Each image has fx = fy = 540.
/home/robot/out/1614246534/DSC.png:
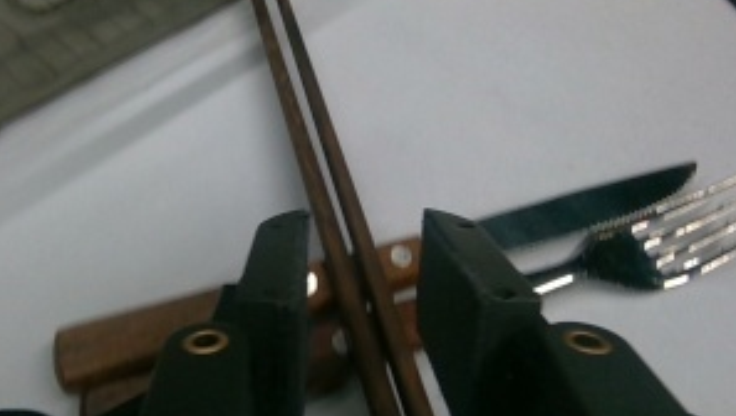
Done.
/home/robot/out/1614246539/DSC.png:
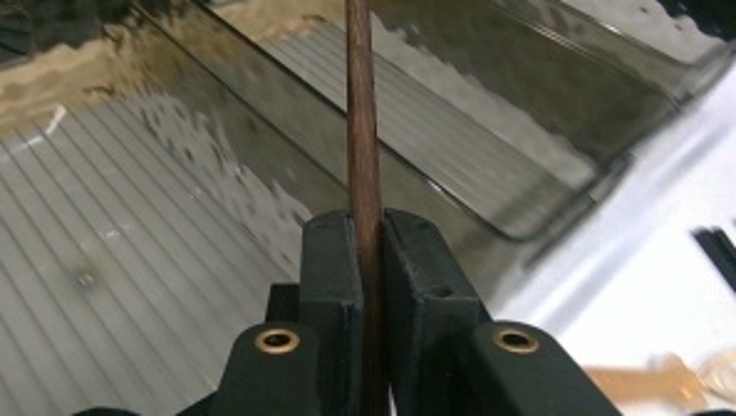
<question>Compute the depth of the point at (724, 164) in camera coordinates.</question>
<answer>approximately 38.9 centimeters</answer>
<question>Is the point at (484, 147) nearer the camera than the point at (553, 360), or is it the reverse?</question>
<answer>the point at (553, 360)</answer>
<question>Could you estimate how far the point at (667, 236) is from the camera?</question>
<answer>approximately 32.7 centimeters</answer>
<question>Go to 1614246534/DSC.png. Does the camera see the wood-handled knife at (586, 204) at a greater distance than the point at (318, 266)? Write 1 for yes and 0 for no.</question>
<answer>1</answer>
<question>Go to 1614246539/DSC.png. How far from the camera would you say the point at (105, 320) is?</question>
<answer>approximately 21.6 centimeters</answer>
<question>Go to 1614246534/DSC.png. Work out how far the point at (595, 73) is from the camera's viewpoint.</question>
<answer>approximately 22.3 centimeters</answer>
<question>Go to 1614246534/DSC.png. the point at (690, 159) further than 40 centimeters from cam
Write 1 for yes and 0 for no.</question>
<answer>0</answer>
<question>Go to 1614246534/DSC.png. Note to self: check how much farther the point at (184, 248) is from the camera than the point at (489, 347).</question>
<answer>approximately 7.1 centimeters</answer>
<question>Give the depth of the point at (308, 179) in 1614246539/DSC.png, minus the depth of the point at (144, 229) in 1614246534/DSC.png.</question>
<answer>5.7 centimeters</answer>
